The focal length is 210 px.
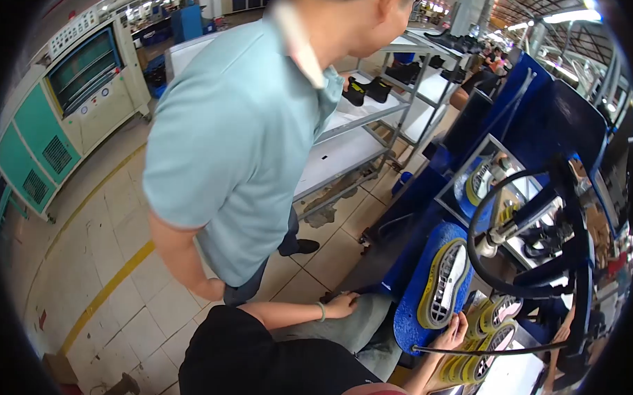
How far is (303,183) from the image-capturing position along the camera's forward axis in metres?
1.182

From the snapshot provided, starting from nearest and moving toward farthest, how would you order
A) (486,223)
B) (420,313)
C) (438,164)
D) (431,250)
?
1. (420,313)
2. (431,250)
3. (486,223)
4. (438,164)

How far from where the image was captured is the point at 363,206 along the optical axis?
1.603m

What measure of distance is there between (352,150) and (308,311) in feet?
3.781

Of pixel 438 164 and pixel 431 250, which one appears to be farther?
pixel 438 164

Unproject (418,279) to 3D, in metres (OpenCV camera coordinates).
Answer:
(0.258, 0.214, 0.472)

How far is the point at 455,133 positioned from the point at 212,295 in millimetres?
977

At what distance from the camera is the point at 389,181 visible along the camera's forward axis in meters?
1.752

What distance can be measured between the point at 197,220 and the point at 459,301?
640 millimetres

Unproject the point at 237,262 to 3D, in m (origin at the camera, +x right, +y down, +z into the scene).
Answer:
(-0.186, 0.156, 0.464)

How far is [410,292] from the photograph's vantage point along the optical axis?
0.456 m

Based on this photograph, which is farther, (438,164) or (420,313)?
(438,164)

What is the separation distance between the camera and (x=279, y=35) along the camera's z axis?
0.176 m

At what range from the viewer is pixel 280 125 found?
0.648 feet

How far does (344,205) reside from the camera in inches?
62.51

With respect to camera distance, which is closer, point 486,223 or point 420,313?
point 420,313

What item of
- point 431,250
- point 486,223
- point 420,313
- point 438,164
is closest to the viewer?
point 420,313

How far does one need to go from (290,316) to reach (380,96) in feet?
3.705

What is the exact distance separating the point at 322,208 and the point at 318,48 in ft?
4.403

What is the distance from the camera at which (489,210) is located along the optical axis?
633mm

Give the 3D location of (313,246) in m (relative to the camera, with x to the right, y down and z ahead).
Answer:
(-0.022, 0.321, 1.376)

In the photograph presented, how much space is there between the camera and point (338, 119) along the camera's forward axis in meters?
0.953

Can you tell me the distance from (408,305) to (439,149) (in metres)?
0.732
